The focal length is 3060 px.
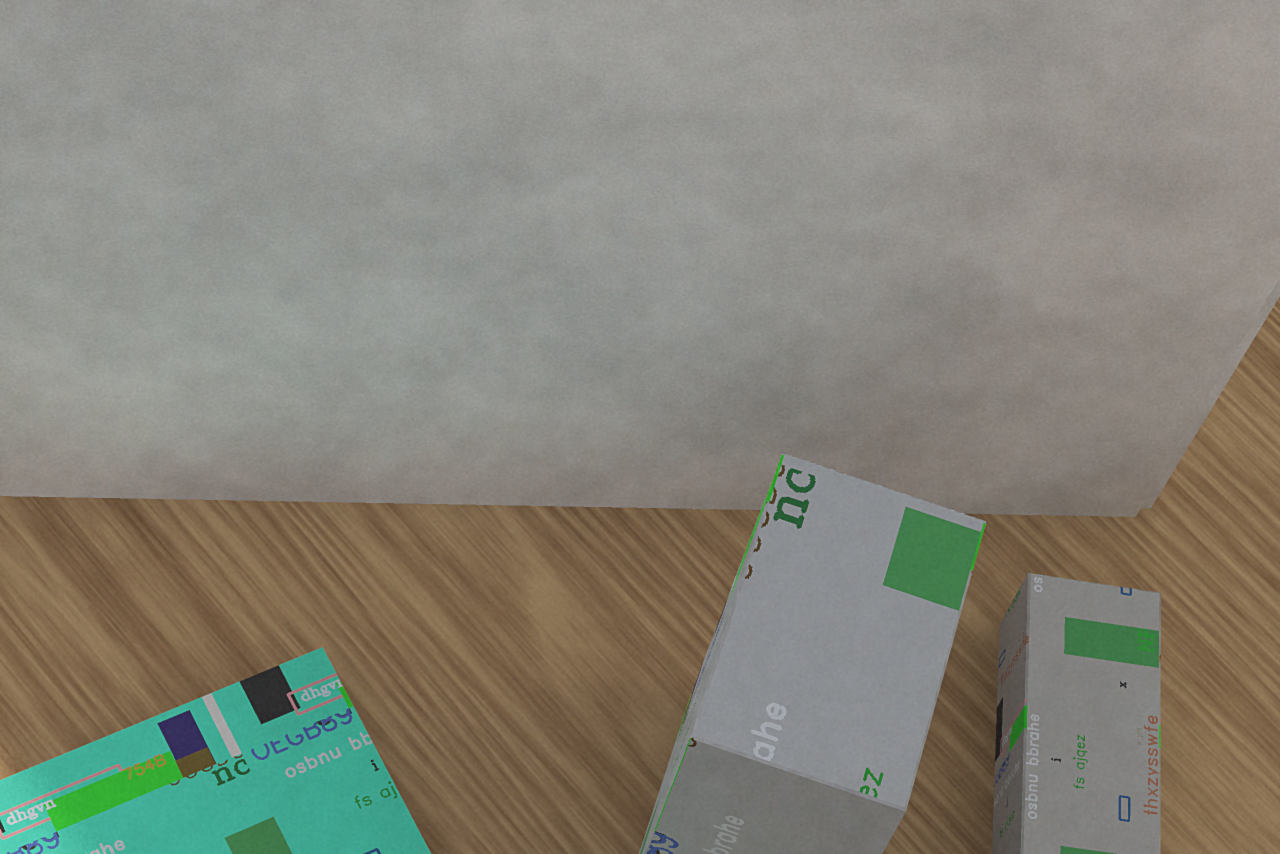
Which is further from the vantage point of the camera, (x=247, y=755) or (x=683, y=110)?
(x=247, y=755)

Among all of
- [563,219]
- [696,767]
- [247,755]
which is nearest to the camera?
[696,767]

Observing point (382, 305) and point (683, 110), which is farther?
point (382, 305)

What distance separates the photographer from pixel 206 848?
981 mm

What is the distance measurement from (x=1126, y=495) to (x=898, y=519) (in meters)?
0.226

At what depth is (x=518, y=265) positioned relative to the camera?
0.943m

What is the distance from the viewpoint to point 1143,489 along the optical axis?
1095 mm

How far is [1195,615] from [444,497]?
27.2 cm

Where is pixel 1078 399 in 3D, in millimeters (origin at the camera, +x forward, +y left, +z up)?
(1036, -148, 9)

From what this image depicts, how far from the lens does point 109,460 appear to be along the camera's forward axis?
3.392ft

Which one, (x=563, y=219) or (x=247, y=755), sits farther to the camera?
(x=247, y=755)

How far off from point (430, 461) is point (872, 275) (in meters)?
0.179

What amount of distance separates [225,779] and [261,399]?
124mm

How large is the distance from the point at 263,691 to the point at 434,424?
0.105 metres

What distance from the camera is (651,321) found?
38.43 inches

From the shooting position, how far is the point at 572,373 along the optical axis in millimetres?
1002

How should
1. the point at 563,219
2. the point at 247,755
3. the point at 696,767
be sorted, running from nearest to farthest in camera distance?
the point at 696,767
the point at 563,219
the point at 247,755

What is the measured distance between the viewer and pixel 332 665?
1.038 metres

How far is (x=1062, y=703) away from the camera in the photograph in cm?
102.4

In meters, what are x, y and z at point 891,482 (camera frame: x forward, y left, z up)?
(1.080, -0.089, -0.020)

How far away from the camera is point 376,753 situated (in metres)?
1.006

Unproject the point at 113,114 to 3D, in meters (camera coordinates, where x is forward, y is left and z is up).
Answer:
(0.863, 0.148, 0.088)

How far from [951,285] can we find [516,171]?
0.154m
